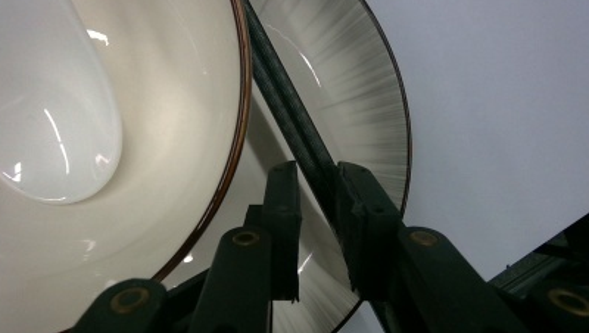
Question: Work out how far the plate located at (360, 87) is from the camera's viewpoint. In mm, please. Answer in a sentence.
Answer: The plate located at (360, 87) is at a depth of 126 mm.

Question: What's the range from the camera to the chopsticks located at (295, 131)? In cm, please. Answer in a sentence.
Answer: Measured from the camera, the chopsticks located at (295, 131) is 9.9 cm away.

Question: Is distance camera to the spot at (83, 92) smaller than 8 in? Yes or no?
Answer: yes

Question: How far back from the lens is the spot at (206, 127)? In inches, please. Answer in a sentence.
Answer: The spot at (206, 127) lies at roughly 4.3 in from the camera.

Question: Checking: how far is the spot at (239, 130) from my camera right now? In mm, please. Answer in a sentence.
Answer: Relative to the camera, the spot at (239, 130) sits at a depth of 68 mm.

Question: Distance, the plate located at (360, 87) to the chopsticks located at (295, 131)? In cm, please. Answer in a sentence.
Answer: The chopsticks located at (295, 131) lies at a distance from the plate located at (360, 87) of about 4.3 cm.

